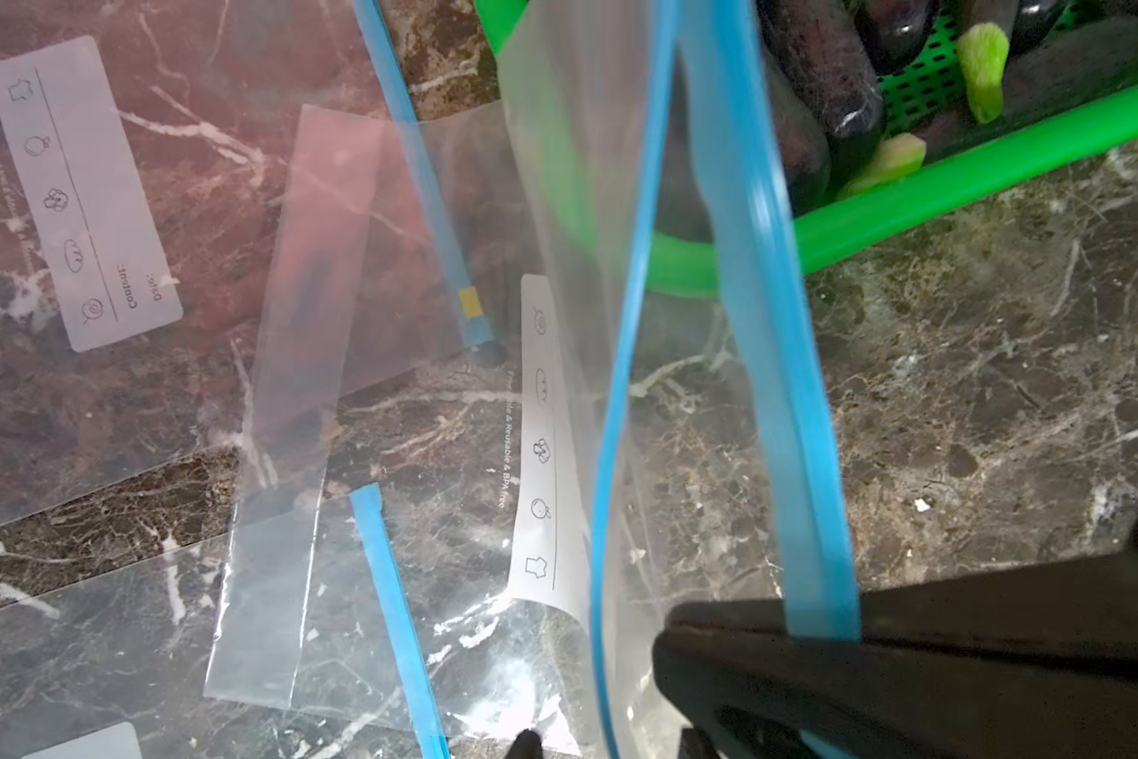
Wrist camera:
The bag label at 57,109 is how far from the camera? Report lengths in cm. The bag label at 57,109 sits about 25.8 cm away.
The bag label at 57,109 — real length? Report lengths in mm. It measures roughly 141 mm.
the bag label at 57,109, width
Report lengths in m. Around 0.053 m across.
